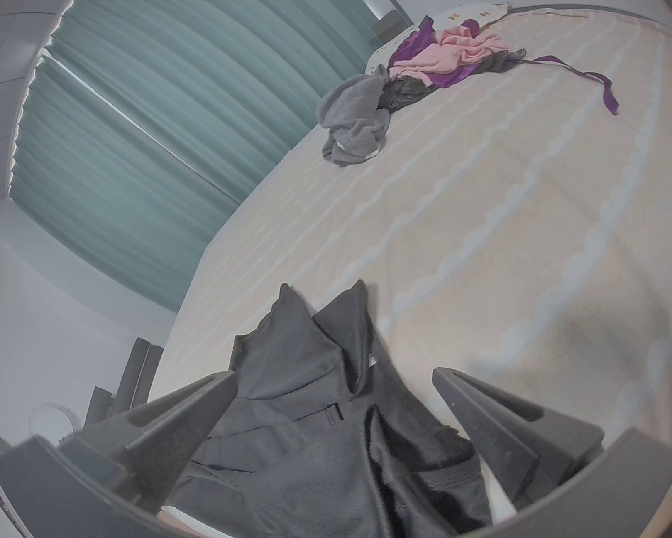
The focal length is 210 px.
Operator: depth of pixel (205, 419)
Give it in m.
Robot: 0.062 m.
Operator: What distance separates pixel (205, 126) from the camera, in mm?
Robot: About 1164 mm.
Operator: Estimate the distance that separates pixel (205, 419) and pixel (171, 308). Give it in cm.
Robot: That's roughly 285.7 cm.
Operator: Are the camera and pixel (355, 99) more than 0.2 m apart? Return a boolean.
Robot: True
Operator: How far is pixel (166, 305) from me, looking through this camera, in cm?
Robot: Approximately 210.8 cm.
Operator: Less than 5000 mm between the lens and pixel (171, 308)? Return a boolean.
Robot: True
